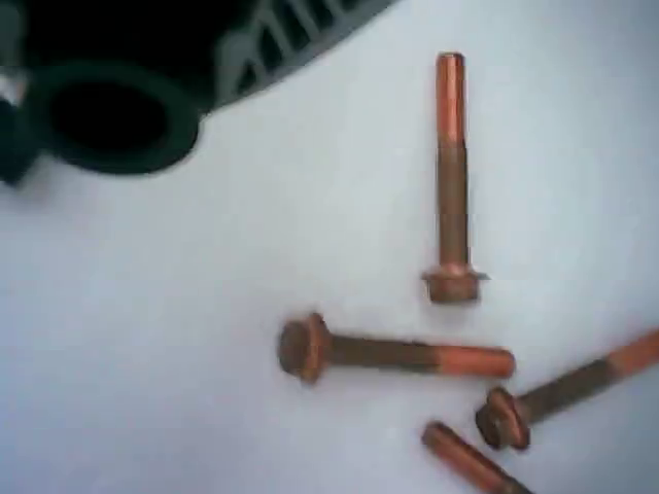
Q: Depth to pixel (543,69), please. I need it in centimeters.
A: 28.2 cm from the camera.
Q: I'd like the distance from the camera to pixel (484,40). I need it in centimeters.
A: Depth: 28.7 cm.
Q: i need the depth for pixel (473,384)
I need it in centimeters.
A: Approximately 27.6 cm.
